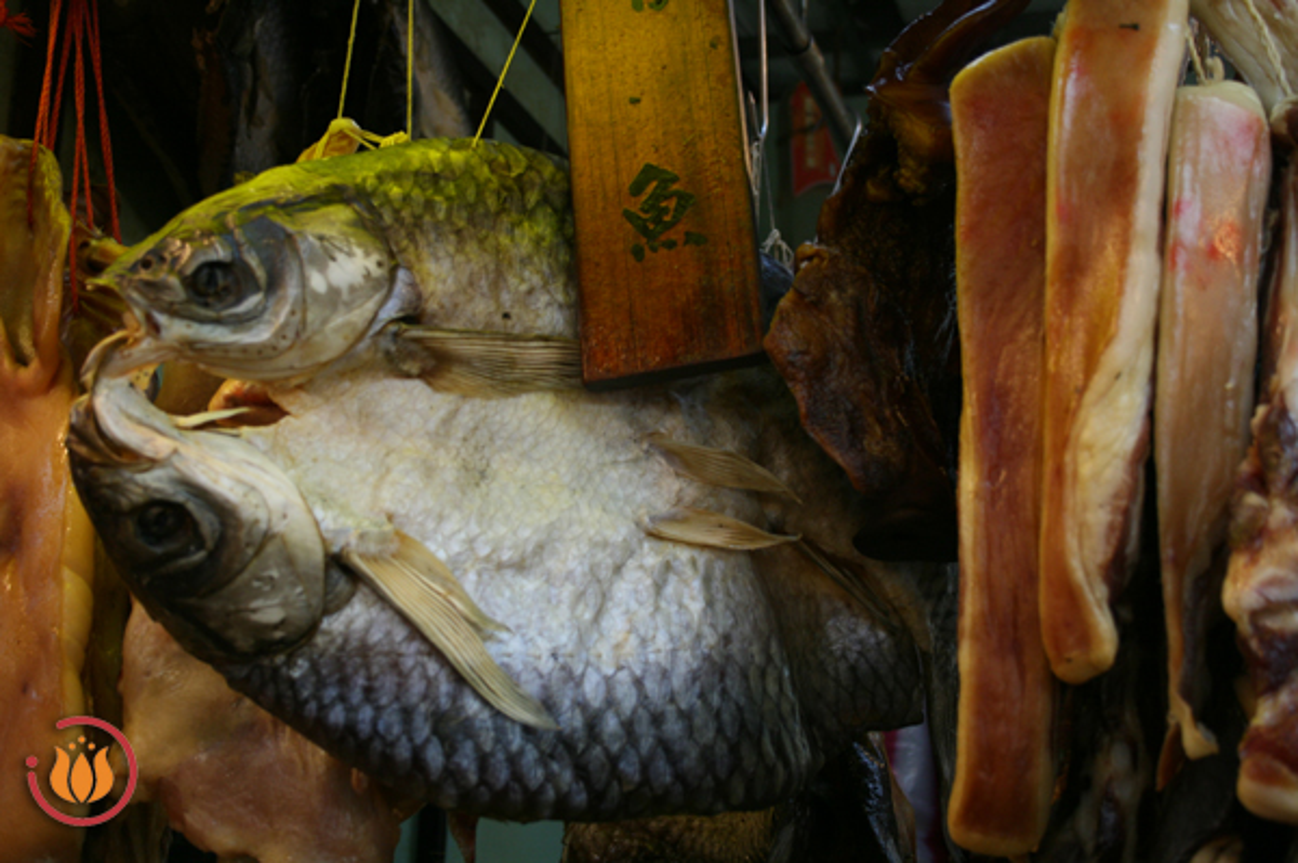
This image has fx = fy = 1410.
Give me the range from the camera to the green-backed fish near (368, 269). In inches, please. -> 25.6 in.
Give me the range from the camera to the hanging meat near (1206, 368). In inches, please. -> 21.7 in.
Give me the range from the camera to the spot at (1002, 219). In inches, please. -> 23.9 in.
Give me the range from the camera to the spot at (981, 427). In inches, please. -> 23.4 in.
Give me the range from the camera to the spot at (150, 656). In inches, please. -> 27.7 in.
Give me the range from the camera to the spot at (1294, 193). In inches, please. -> 22.3 in.
